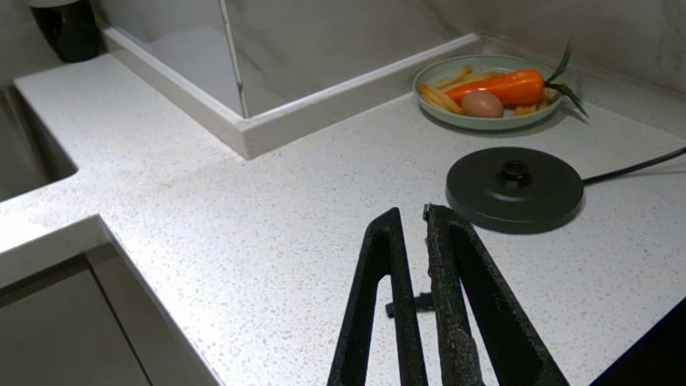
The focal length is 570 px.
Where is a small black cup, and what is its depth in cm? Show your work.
Location: (59, 7)
Edges: (43, 34), (94, 17)
Apparent size = sqrt((94 - 43)^2 + (34 - 17)^2) = 54 px
Actual size: about 8.7 cm
Depth = focal length * actual size / apparent size = 570 * 8.7 / 54 = 91.8 cm
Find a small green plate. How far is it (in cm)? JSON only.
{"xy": [483, 61], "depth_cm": 82.1}
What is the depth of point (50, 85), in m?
0.890
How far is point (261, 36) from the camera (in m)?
0.632
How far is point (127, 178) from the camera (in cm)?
66.7
